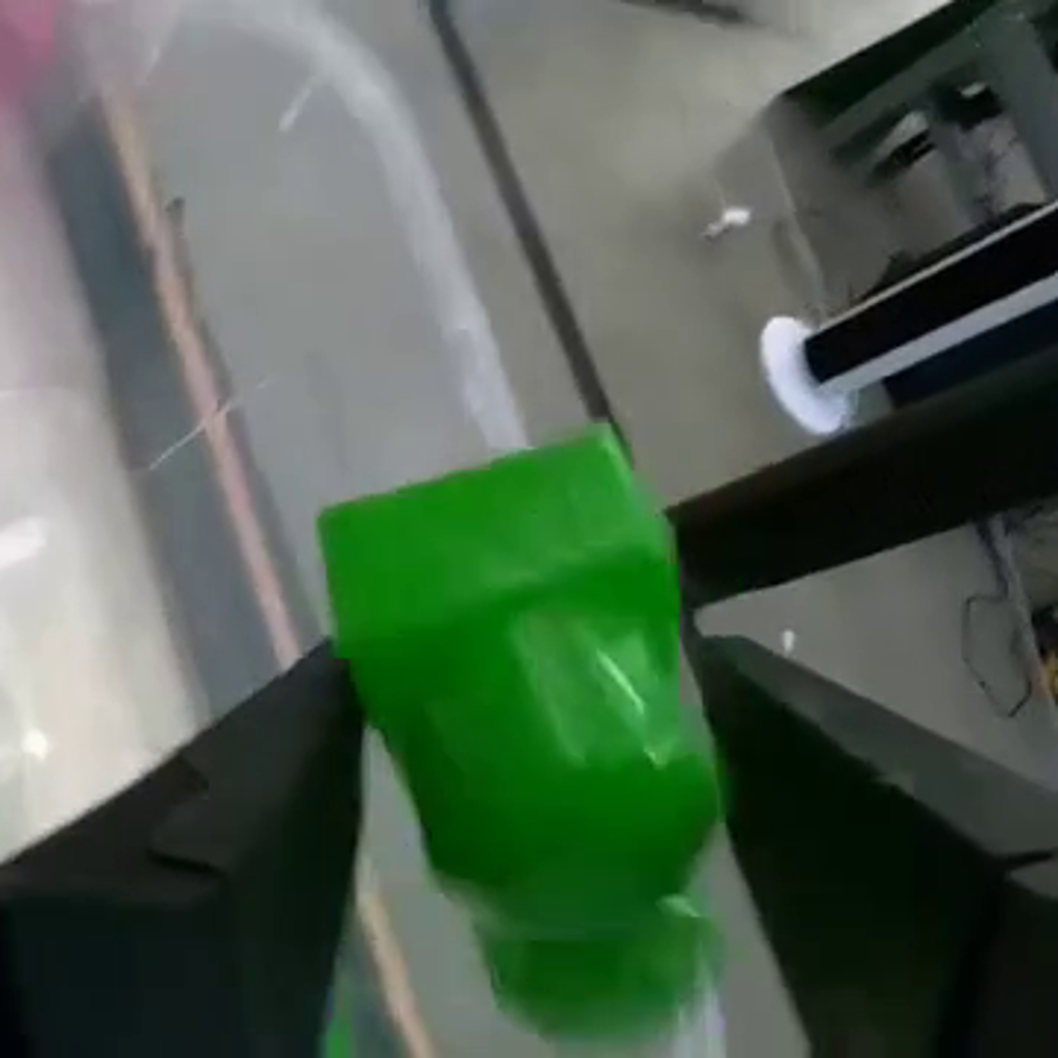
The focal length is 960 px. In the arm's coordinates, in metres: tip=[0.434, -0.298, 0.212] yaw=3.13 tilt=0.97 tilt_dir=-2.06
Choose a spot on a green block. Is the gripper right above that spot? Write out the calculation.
Green block: at (515, 706)
Where the gripper would land: (528, 693)
Gap right in the picture ≈ -0.012 m
Gap up in the picture ≈ -0.006 m
Picture right, in the arm's axes = (cos(yaw), sin(yaw)) = (cos(3.13), sin(3.13)) = (-1.000, 0.012)
Picture up, in the arm's axes = (-sin(yaw), cos(yaw)) = (-0.012, -1.000)
Move = gap right × picture right + gap up × picture up = -0.012 × (-1.000, 0.012) + (-0.006) × (-0.012, -1.000) = (0.012, 0.006) m
Target = tip + move = (0.434, -0.298) + (0.012, 0.006) = (0.446, -0.292) m
Distance to move = √(0.012² + 0.006²) = 0.013 m
Lined up (within 0.02 m)? 0.013 < 0.02, so yes
